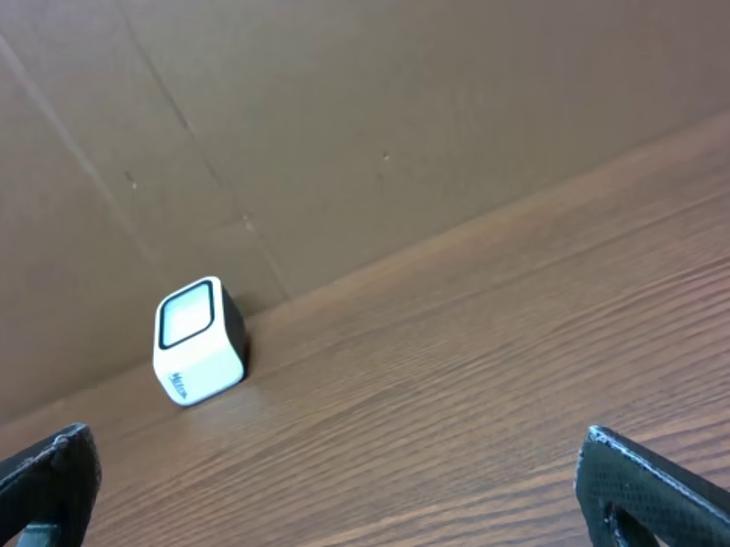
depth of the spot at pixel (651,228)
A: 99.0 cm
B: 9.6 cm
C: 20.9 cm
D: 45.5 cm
D
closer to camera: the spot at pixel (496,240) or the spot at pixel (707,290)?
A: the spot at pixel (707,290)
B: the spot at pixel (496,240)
A
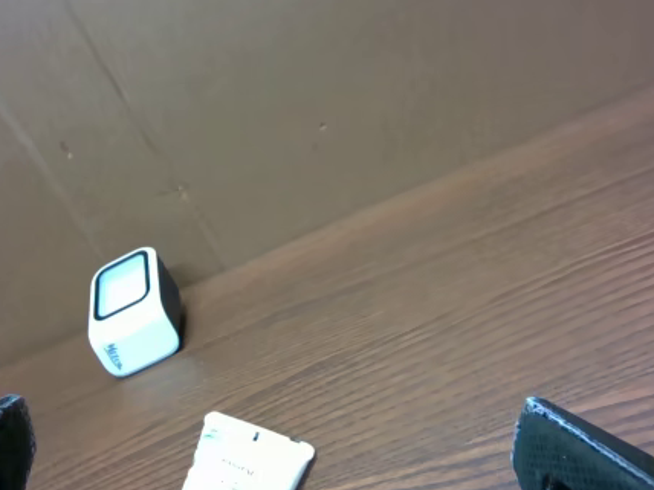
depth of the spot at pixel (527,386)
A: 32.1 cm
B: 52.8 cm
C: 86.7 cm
A
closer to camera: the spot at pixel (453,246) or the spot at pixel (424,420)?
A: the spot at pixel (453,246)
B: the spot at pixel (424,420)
B
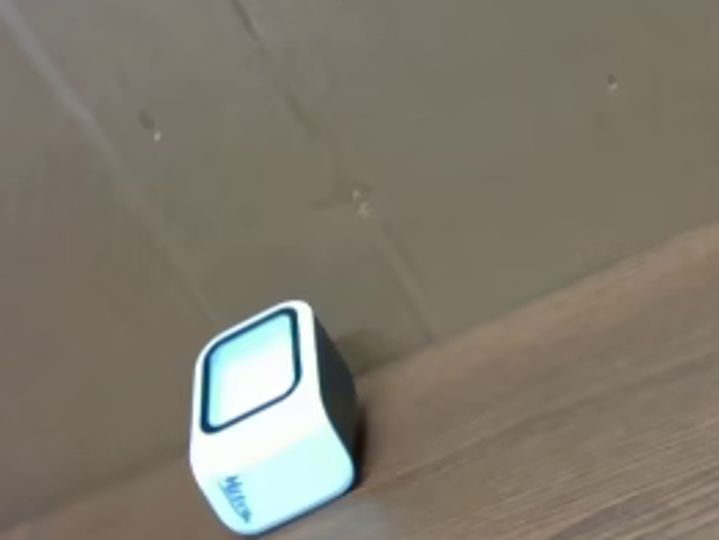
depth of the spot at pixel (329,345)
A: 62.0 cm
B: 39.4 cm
A
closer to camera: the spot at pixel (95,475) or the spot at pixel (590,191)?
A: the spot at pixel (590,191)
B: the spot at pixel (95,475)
A
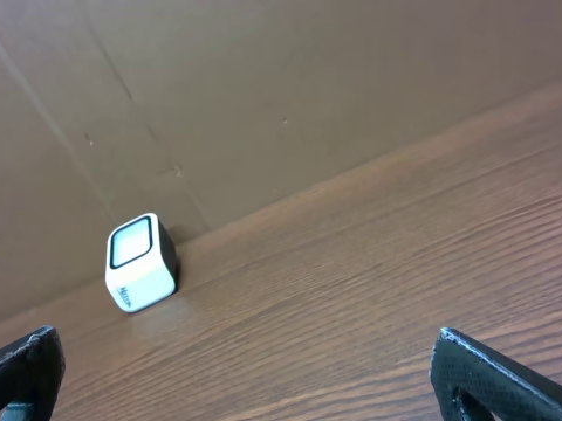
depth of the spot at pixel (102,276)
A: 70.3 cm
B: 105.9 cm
A
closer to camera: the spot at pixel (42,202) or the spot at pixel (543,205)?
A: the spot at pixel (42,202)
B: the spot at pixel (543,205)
B
